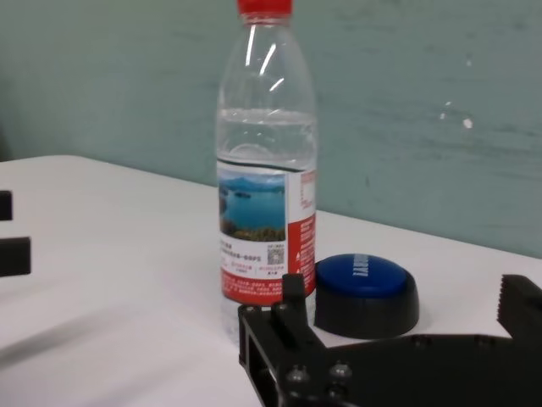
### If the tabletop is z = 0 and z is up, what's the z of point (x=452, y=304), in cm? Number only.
0.0

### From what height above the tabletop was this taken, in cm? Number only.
18.5

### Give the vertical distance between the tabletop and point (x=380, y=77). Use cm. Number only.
16.3

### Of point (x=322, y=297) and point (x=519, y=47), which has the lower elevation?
point (x=322, y=297)

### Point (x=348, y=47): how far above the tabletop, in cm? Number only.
19.3

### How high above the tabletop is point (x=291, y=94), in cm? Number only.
16.4

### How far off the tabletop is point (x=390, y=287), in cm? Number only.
3.5

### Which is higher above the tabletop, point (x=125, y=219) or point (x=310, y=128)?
point (x=310, y=128)

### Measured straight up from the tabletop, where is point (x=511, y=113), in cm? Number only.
13.5

